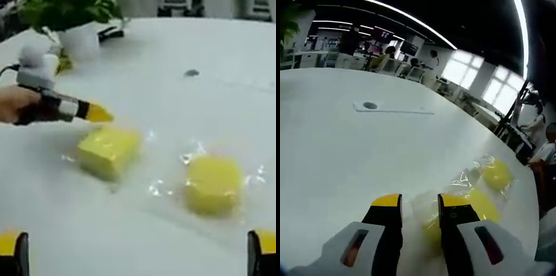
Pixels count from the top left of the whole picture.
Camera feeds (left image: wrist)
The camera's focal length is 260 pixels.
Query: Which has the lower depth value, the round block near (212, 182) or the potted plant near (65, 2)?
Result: The round block is closer.
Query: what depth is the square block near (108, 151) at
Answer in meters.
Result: The square block near (108, 151) sits about 0.393 meters away.
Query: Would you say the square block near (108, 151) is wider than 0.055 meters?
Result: yes
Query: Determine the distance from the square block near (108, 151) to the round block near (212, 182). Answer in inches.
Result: Just about 6.5 inches.
